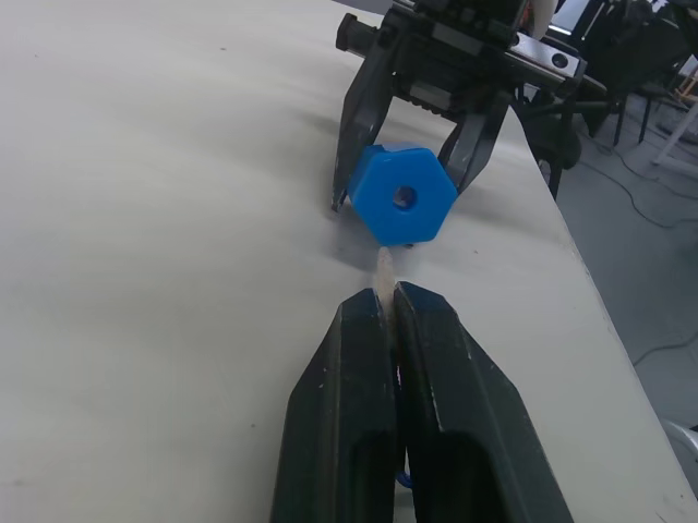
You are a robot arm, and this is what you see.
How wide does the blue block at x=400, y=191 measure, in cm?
3.0
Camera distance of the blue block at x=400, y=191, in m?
0.140
